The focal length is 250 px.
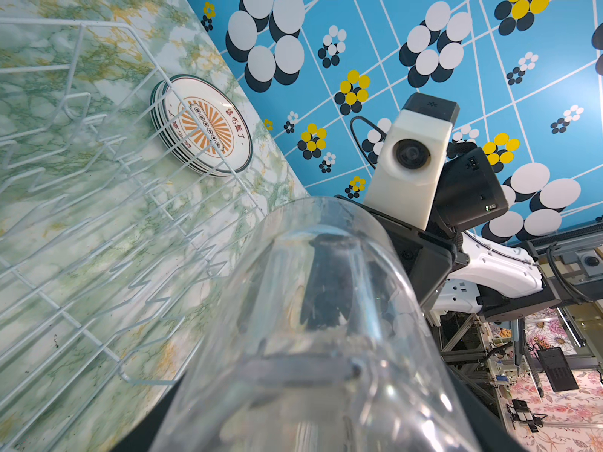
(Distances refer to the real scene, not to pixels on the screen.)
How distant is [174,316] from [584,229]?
91.2cm

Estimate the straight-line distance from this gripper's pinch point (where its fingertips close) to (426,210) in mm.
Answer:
120

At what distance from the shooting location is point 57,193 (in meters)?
0.300

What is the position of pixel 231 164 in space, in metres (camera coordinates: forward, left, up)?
(0.480, 0.129, 0.110)

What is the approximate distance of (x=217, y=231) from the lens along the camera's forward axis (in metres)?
0.455

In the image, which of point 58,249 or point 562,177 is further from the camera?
point 562,177

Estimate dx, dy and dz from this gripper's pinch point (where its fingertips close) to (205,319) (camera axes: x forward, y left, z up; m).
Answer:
(0.297, 0.145, -0.084)

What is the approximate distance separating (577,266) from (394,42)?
2.302 ft

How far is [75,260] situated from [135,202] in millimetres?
95

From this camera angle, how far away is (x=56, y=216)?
0.966ft

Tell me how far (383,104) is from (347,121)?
9.5 centimetres

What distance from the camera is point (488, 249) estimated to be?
1.028ft

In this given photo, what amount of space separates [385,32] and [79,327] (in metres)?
0.688

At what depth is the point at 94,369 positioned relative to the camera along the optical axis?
286 millimetres

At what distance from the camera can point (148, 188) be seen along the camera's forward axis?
380 millimetres

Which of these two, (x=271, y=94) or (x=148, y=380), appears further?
(x=271, y=94)

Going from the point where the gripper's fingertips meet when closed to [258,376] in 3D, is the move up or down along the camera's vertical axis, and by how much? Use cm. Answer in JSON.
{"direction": "up", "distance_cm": 1.9}

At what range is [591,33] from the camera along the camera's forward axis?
0.418 m

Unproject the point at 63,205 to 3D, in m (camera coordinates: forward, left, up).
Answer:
(0.302, 0.265, 0.023)

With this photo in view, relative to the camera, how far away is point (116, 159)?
0.353 meters

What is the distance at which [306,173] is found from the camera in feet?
2.505

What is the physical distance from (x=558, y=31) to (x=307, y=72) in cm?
51.3

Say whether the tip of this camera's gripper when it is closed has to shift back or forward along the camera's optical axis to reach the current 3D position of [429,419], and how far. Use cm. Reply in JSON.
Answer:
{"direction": "back", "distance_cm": 5.0}

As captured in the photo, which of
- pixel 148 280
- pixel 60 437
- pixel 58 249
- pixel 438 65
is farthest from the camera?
pixel 438 65

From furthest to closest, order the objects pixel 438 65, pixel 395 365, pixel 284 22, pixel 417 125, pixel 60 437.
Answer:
pixel 284 22 → pixel 438 65 → pixel 60 437 → pixel 417 125 → pixel 395 365

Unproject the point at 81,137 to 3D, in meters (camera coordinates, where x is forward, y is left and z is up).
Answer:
(0.332, 0.276, 0.105)

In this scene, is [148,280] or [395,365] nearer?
[395,365]
